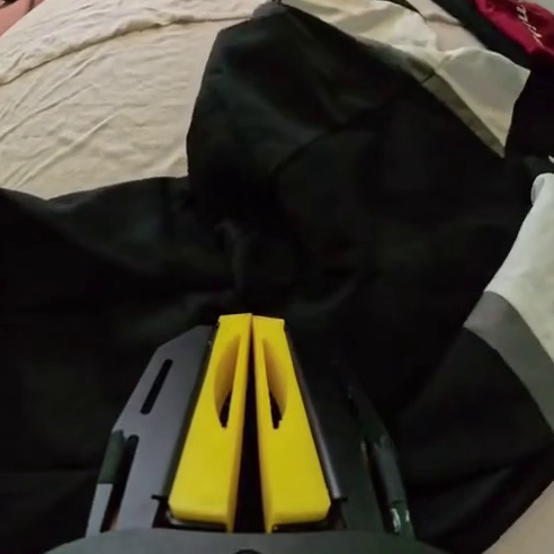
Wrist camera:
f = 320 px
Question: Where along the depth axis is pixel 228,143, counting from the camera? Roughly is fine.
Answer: Around 198 mm

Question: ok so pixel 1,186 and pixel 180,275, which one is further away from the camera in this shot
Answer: Pixel 1,186

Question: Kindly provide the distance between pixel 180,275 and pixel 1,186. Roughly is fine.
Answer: Around 214 mm

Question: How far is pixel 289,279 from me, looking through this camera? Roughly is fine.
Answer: Around 189 mm

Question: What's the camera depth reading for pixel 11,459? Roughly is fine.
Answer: Around 113 mm

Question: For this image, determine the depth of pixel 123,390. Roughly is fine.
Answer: Around 145 mm

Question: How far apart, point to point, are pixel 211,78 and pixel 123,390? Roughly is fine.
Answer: Around 219 mm

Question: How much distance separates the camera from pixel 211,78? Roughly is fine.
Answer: Around 210 mm

